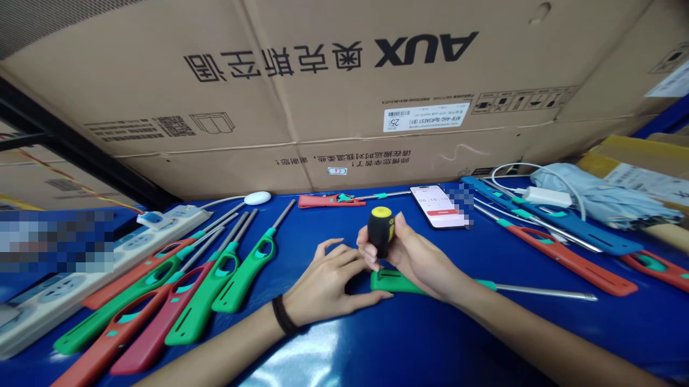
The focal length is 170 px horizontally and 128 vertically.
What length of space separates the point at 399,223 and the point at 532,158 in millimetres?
516

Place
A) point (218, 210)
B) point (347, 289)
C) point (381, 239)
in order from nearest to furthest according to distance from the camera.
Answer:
1. point (381, 239)
2. point (347, 289)
3. point (218, 210)

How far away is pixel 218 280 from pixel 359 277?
206 mm

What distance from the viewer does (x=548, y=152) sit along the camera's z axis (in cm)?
42.7

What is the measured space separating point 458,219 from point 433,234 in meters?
0.063

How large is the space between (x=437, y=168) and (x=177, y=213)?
60.2 centimetres

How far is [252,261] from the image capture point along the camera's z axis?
27.2 centimetres

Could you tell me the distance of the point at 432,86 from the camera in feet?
0.890

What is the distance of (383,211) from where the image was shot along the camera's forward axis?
0.491 feet

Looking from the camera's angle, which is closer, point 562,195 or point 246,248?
point 246,248

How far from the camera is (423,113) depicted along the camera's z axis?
299 mm

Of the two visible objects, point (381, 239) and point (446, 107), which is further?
point (446, 107)

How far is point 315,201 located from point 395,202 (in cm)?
18.3

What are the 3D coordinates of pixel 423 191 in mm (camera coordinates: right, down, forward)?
(175, -6, 409)

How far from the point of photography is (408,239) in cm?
15.6

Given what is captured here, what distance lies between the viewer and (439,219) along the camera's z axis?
0.334 m

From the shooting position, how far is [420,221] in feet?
1.120

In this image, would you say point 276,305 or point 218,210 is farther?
point 218,210

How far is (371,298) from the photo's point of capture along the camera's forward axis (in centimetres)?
21.2

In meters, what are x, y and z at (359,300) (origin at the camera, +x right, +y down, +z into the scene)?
(0.011, 0.171, 0.208)

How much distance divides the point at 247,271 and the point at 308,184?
26.1 centimetres

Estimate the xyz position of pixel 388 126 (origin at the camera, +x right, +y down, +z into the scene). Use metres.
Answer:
(0.070, -0.161, 0.313)

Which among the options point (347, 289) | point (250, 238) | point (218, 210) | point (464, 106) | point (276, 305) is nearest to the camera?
point (276, 305)
